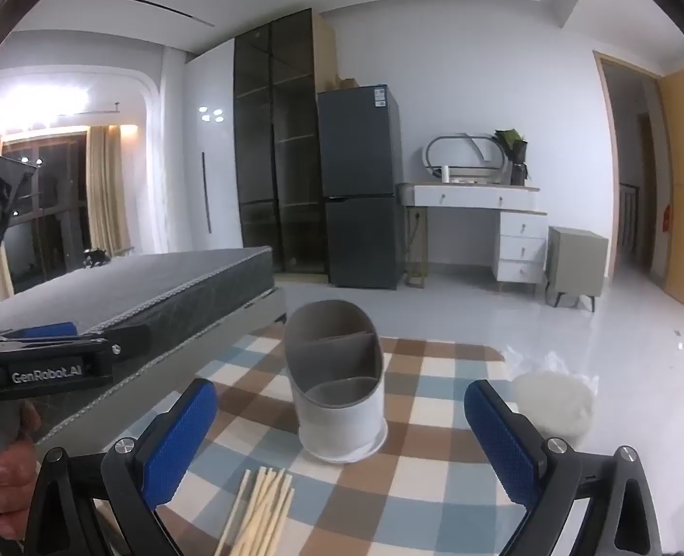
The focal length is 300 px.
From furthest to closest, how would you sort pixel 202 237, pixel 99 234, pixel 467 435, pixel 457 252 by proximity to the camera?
pixel 99 234 → pixel 202 237 → pixel 457 252 → pixel 467 435

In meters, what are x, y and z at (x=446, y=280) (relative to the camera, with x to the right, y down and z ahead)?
(0.775, 0.016, 2.118)

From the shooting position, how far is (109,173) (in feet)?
10.150

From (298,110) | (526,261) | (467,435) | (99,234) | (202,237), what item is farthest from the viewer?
(99,234)

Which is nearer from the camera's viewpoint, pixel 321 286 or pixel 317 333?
pixel 317 333

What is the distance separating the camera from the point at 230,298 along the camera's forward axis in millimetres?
1073

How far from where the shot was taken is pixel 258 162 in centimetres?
216.8

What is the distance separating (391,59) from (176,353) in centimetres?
252.2

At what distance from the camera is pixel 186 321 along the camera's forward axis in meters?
0.860

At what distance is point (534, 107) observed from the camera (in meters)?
1.641

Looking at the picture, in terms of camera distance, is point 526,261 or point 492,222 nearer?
point 526,261

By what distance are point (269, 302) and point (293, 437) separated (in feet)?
3.130

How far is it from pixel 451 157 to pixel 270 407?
2.155 metres

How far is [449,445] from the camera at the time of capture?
32.4 cm

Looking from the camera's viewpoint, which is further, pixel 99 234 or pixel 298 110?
pixel 99 234

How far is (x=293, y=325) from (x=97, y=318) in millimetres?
682

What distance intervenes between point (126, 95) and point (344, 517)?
3.889 meters

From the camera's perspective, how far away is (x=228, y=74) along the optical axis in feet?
6.676

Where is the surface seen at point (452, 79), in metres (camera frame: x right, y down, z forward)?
(0.856, -1.576, 1.830)

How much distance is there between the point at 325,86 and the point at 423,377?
7.358 feet

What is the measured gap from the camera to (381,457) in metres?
0.319

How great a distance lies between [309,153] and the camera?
2.006 meters

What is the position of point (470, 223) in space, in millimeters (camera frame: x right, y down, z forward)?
(1005, -437, 2159)
